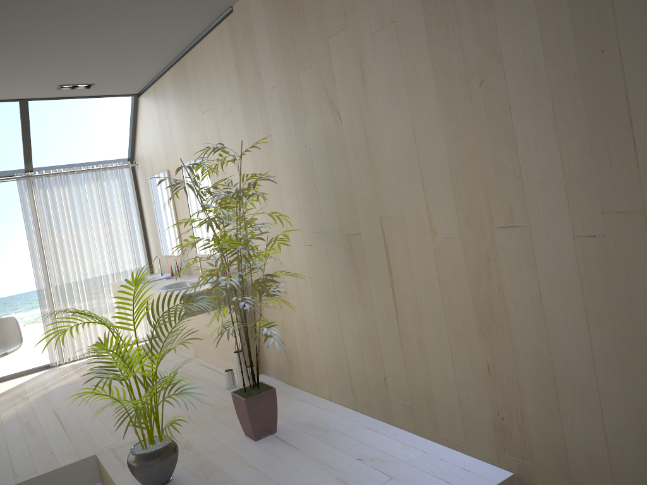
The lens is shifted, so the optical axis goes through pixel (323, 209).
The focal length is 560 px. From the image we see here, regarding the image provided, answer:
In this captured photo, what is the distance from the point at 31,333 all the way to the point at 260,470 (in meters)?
14.3

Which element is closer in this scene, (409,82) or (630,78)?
(630,78)

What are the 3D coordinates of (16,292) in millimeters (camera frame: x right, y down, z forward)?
(-8134, 2200, 14800)

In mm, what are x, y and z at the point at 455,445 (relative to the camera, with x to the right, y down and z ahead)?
(643, 1154, 2728)

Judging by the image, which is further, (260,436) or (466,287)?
(260,436)

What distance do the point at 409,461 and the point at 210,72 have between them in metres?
3.16

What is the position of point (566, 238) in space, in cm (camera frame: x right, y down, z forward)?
(89, 11, 205)

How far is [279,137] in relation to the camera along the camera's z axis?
368 cm

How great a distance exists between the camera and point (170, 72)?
5151 mm

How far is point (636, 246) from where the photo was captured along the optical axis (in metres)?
1.84

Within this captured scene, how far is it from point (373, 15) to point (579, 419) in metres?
1.99

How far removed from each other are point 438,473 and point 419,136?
60.8 inches

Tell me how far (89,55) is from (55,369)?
338 cm

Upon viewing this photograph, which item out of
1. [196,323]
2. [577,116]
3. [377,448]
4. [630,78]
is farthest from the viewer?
[196,323]

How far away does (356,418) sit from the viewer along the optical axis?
3.31 metres

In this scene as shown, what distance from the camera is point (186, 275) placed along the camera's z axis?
5582 mm

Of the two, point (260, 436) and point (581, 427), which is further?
point (260, 436)

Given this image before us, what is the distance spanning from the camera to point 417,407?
9.59 ft

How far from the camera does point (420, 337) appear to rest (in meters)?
2.82

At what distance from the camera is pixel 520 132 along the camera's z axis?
2145 mm

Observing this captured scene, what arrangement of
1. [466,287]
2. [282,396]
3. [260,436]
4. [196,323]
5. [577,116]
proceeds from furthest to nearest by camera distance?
[196,323] > [282,396] > [260,436] > [466,287] > [577,116]

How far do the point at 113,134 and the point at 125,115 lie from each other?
2.11 ft

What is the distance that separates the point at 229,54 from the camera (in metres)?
4.10
